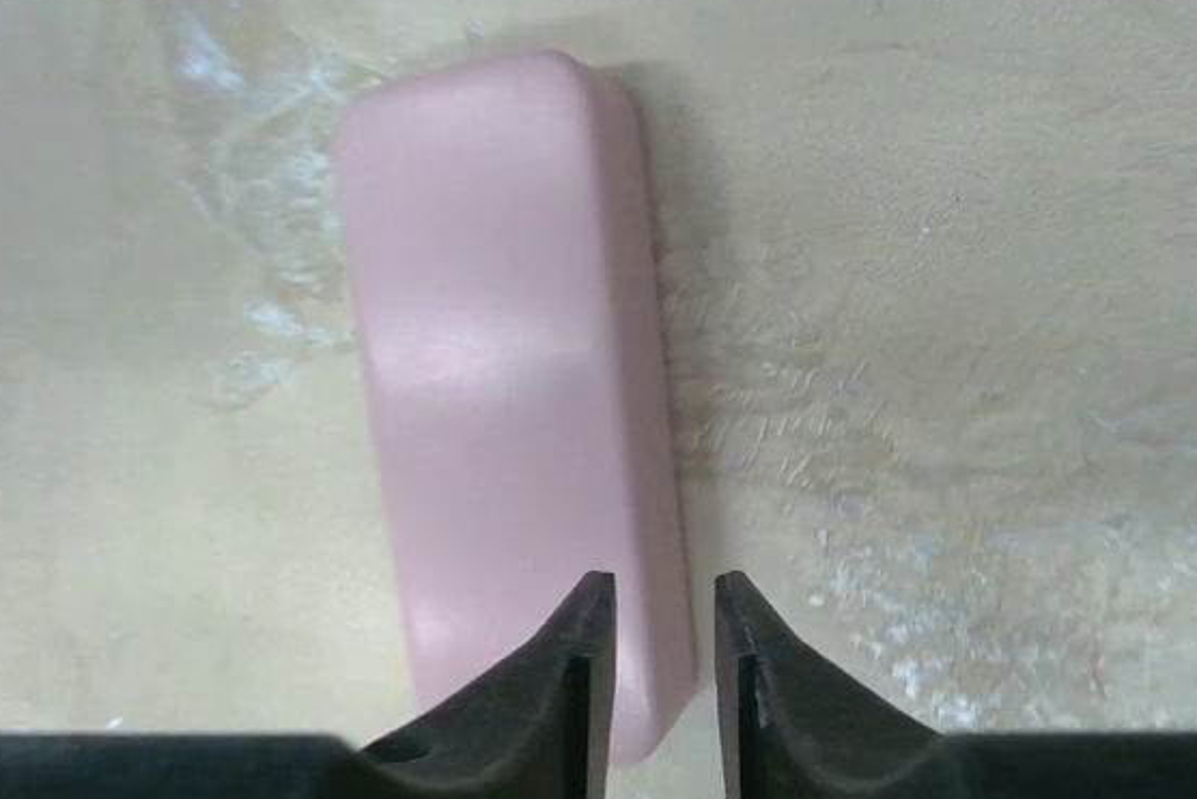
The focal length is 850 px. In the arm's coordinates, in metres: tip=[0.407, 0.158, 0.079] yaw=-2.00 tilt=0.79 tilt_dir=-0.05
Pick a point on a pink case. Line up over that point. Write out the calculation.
Pink case: pixel (509, 358)
Where the gripper would land: (756, 521)
Error right in the picture ≈ -0.048 m
Error up in the picture ≈ 0.040 m
Picture right, in the arm's axes = (cos(yaw), sin(yaw)) = (cos(-2.00), sin(-2.00)) = (-0.416, -0.909)
Picture up, in the arm's axes = (-sin(yaw), cos(yaw)) = (0.909, -0.416)
Move = error right × picture right + error up × picture up = -0.048 × (-0.416, -0.909) + 0.040 × (0.909, -0.416) = (0.056, 0.027) m
Goal = tip + move = (0.407, 0.158) + (0.056, 0.027) = (0.463, 0.185) m
Length of the move = √(0.056² + 0.027²) = 0.062 m
Lined up before moving (within 0.02 m)? 0.062 ≥ 0.02, so no
